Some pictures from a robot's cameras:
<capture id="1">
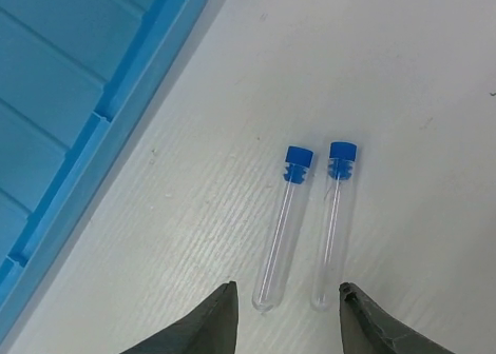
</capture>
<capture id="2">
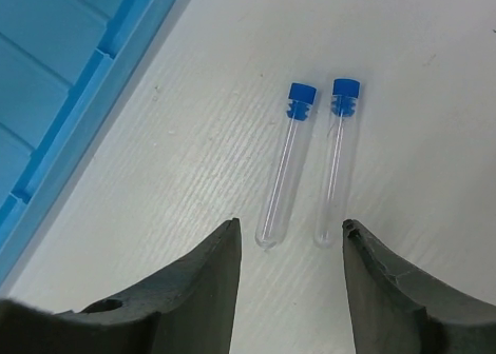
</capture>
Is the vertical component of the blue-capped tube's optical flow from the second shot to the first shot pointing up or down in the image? Down
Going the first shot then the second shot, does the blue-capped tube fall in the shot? No
